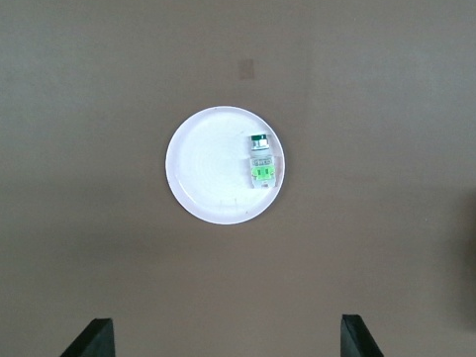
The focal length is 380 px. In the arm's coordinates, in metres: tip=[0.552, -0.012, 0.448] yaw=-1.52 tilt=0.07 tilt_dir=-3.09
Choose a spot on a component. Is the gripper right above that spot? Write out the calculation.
Component: pixel (259, 160)
Spot straight below the gripper: (248, 172)
Gap right in the picture ≈ 0.018 m
Gap up in the picture ≈ 0.022 m
Picture right, in the arm's axes = (cos(yaw), sin(yaw)) = (cos(-1.52), sin(-1.52)) = (0.051, -0.999)
Picture up, in the arm's axes = (-sin(yaw), cos(yaw)) = (0.999, 0.051)
Move = gap right × picture right + gap up × picture up = 0.018 × (0.051, -0.999) + 0.022 × (0.999, 0.051) = (0.023, -0.017) m
Target = tip + move = (0.552, -0.012) + (0.023, -0.017) = (0.575, -0.029) m
Distance to move = √(0.023² + (-0.017)²) = 0.029 m
Lined up (within 0.02 m)? 0.029 ≥ 0.02, so no
